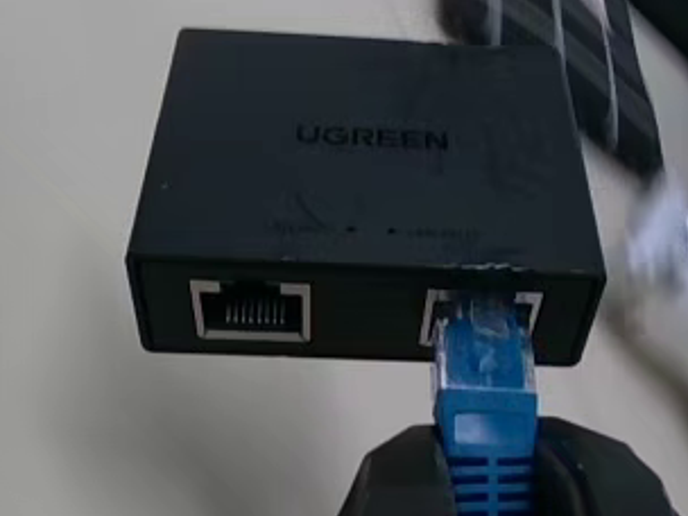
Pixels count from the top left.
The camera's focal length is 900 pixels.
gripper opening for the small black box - 5.6 centimetres.
